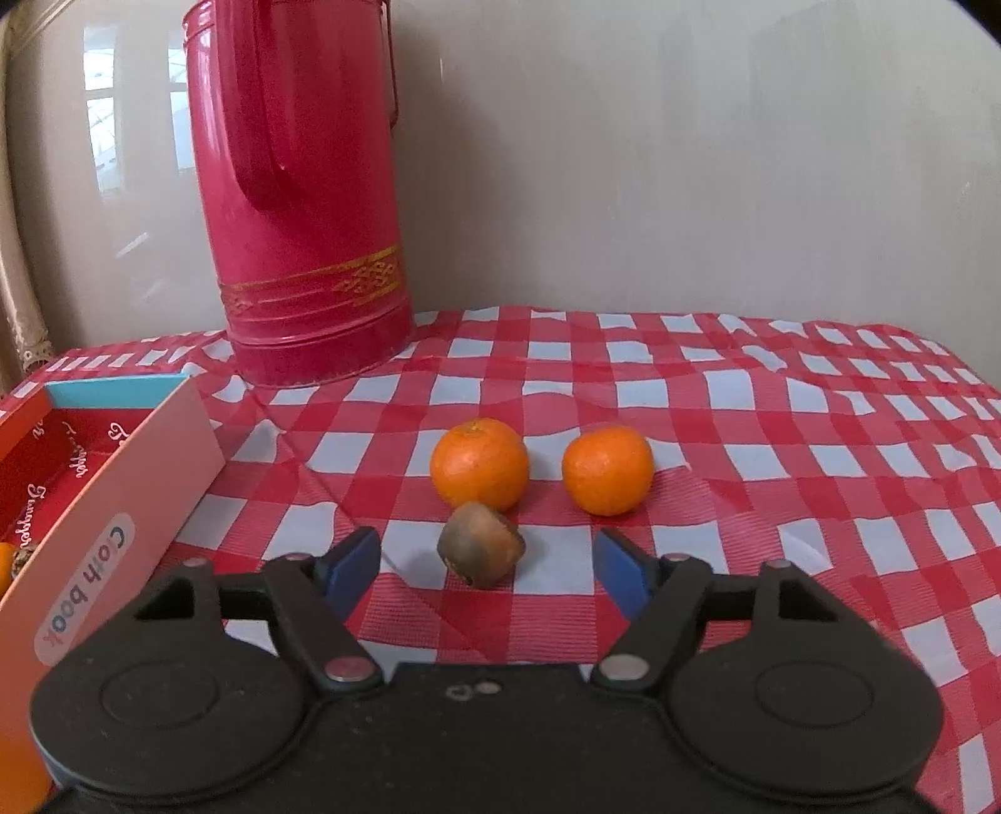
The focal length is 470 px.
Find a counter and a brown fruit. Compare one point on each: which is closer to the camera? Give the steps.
Counter: at (782, 439), depth ≈ 22.4 cm
Brown fruit: at (480, 543), depth ≈ 15.2 cm
Depths: 15.2 < 22.4
Closer: brown fruit
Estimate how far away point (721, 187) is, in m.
0.331
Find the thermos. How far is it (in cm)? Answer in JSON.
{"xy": [299, 207], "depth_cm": 24.3}
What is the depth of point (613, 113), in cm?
31.1
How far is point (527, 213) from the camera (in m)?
0.369
